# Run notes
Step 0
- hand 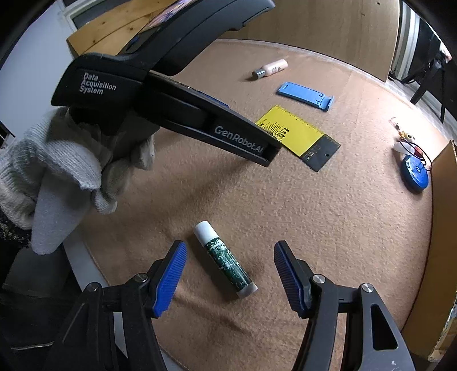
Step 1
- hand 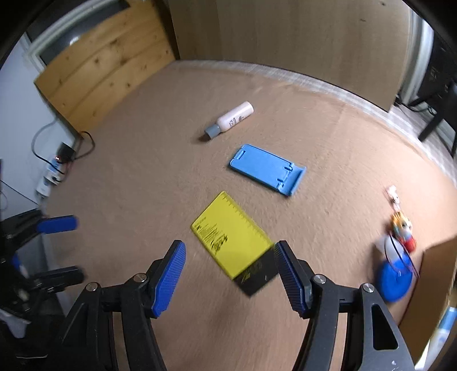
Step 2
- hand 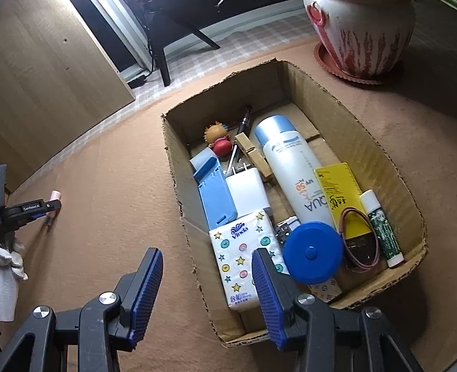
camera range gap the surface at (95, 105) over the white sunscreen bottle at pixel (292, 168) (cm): 22.8
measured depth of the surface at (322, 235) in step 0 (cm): 13.4
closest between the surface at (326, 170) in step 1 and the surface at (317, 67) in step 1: surface at (326, 170) in step 1
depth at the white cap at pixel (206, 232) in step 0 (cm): 13.9
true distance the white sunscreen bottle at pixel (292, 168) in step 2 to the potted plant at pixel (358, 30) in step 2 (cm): 19.0
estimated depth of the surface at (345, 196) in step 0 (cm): 14.2
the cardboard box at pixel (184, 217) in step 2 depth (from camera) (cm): 19.0
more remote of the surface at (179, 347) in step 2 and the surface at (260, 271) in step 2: surface at (179, 347) in step 2
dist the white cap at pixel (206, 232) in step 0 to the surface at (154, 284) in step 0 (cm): 7.2
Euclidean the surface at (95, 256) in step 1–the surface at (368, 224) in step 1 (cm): 34.2
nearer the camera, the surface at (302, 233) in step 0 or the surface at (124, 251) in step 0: surface at (302, 233) in step 0
